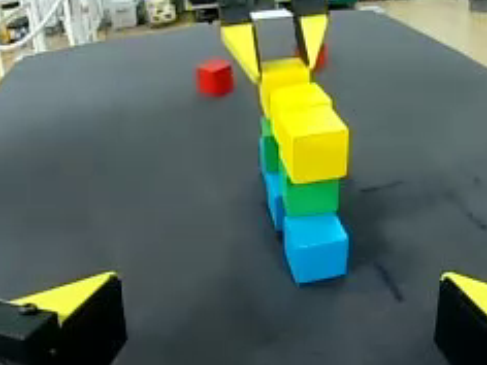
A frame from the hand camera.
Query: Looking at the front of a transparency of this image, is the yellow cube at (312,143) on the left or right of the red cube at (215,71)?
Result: right
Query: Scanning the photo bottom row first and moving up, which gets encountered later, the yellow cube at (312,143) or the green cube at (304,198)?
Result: the yellow cube
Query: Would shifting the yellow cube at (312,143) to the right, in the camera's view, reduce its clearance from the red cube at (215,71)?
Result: no
